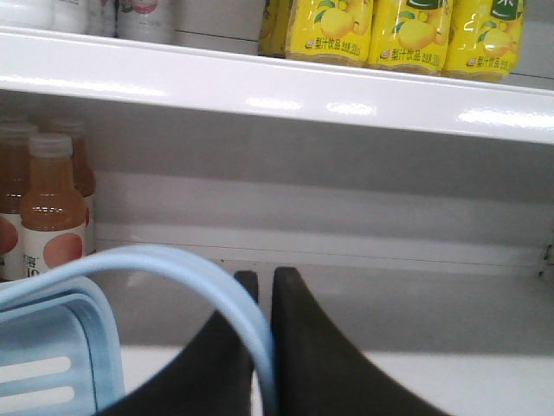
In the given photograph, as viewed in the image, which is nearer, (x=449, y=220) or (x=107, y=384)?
(x=107, y=384)

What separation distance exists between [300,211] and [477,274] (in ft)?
1.010

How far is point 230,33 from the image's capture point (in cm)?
57.3

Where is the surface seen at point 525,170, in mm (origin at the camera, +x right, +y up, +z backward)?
(389, 32, -668)

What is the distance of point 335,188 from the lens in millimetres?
649

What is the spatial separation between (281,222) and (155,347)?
0.935ft

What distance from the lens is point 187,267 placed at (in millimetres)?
106

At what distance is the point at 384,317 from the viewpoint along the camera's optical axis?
0.545 m

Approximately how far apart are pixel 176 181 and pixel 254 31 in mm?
237

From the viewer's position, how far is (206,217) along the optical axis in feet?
2.126

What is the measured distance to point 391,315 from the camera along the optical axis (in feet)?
1.817

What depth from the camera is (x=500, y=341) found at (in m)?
0.533

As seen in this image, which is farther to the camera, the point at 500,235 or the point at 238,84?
the point at 500,235

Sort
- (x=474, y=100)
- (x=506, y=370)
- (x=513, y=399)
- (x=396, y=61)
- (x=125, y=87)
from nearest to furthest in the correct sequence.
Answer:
(x=125, y=87) → (x=474, y=100) → (x=396, y=61) → (x=513, y=399) → (x=506, y=370)

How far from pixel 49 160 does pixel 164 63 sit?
28.4cm

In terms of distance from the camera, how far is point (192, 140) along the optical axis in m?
0.604

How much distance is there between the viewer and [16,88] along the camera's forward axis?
230 millimetres

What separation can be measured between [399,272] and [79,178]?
1.561 ft

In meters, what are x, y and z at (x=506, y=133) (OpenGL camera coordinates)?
(0.142, 0.035, -0.264)

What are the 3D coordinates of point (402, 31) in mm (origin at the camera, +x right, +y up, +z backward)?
(95, 117, -318)

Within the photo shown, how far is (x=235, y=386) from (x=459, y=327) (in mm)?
563

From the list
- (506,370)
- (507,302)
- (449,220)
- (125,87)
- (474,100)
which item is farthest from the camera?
(449,220)
